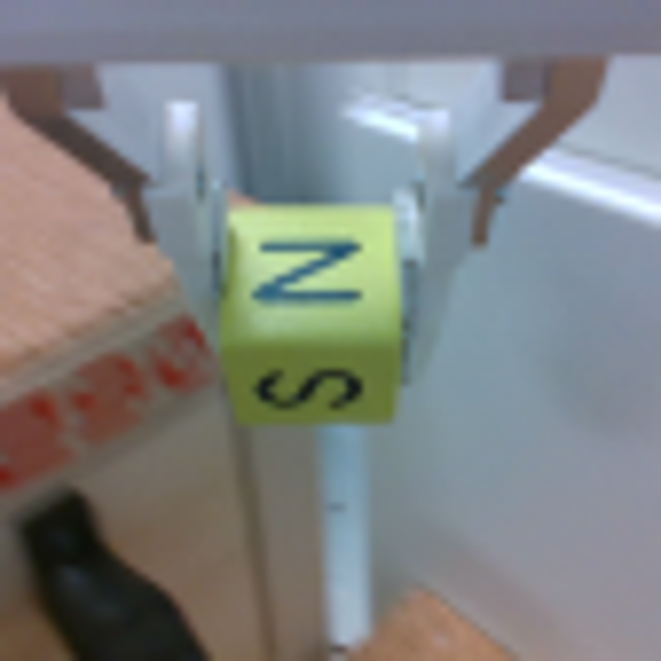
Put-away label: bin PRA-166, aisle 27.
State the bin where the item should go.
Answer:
Bin PRA-166
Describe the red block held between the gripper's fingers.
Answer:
The block held between the gripper's fingers is yellow-green, not red.
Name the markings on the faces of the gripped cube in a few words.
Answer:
Dark letter-like markings resembling N and S
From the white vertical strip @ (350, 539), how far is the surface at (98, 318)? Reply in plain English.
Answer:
15.2 inches
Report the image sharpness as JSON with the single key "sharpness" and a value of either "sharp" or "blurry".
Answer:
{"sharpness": "blurry"}
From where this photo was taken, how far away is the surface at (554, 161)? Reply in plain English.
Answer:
About 10.4 inches.
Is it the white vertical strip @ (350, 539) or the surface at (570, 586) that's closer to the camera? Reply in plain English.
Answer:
The surface at (570, 586), by the look of it.
